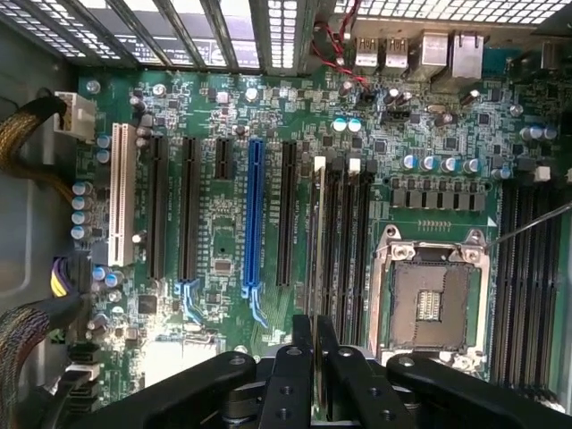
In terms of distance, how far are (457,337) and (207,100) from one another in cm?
22.2

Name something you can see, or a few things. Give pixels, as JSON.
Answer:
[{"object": "ram", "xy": [315, 241]}]

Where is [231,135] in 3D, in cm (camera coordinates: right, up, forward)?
(-3.4, 5.3, 22.3)

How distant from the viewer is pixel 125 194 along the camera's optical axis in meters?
0.21

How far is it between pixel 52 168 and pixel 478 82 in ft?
0.88

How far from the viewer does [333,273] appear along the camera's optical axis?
22.5 cm

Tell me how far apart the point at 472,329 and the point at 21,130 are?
27.5 cm

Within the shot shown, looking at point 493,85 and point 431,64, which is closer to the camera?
point 431,64

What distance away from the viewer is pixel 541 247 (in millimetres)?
225

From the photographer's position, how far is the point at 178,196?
22.3cm

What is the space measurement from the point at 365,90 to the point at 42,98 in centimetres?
16.9

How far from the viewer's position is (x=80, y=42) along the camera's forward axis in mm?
187

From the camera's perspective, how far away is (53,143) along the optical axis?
208mm

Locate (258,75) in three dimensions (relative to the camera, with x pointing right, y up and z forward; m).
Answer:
(-0.017, 0.091, 0.223)

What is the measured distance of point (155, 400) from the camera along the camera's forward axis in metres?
0.08

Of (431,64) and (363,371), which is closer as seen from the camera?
(363,371)

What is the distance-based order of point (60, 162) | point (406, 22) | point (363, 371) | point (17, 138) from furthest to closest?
point (60, 162) > point (406, 22) > point (17, 138) > point (363, 371)

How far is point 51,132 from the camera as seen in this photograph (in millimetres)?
205
